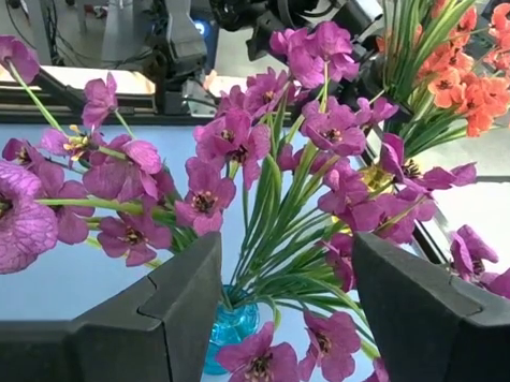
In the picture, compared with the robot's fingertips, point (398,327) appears lower.
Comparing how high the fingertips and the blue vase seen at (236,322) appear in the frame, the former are higher.
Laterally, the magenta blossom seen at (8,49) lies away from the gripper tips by 6.3 inches left.
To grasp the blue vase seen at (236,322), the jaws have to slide left.
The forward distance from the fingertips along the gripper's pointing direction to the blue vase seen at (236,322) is 6.6 inches.
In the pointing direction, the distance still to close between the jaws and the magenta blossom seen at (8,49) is 4.8 inches.
